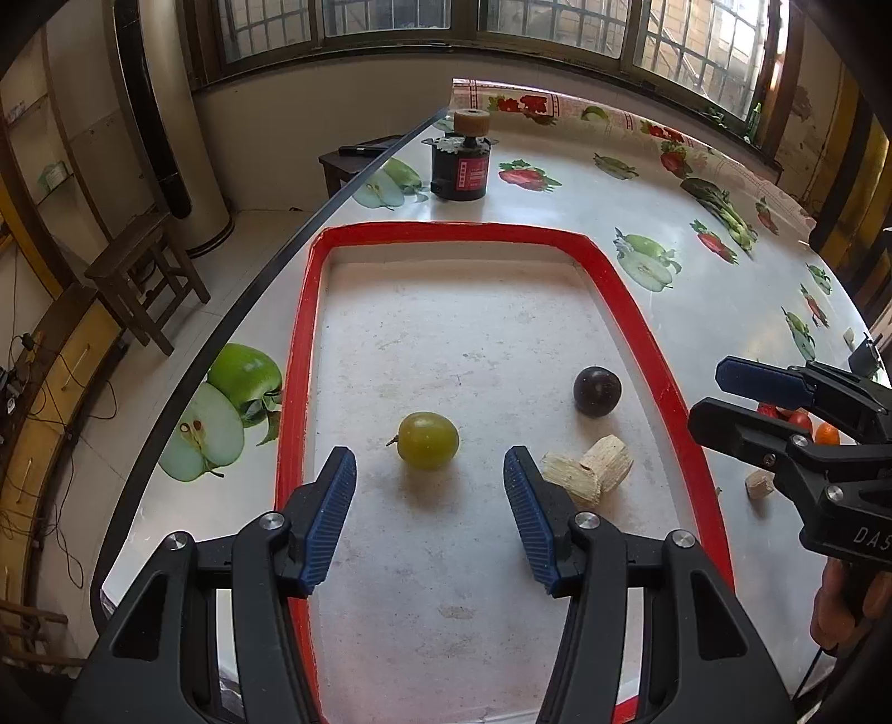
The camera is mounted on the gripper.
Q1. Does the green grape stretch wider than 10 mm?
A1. yes

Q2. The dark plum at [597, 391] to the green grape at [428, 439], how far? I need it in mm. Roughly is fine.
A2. 93

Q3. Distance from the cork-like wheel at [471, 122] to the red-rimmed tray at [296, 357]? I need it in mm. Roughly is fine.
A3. 254

